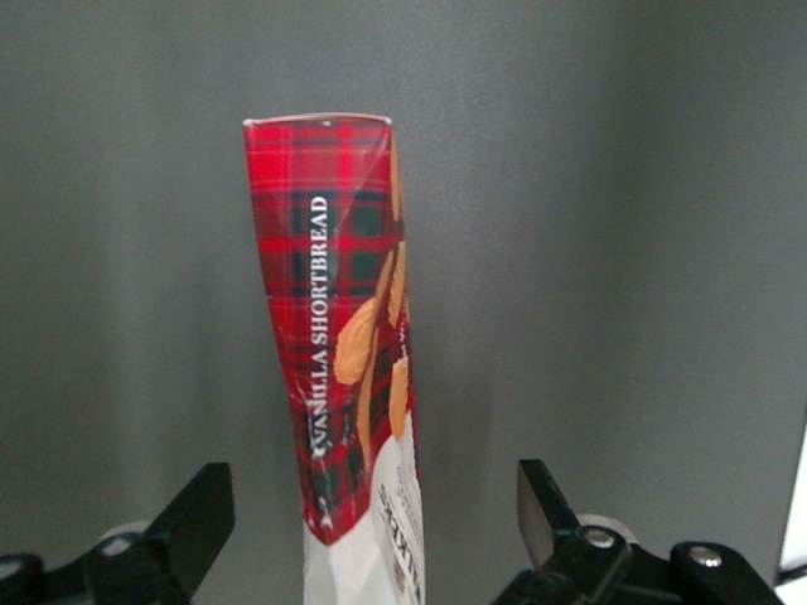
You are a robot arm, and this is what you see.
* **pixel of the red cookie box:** <347, 392>
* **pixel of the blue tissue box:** can't see any blue tissue box
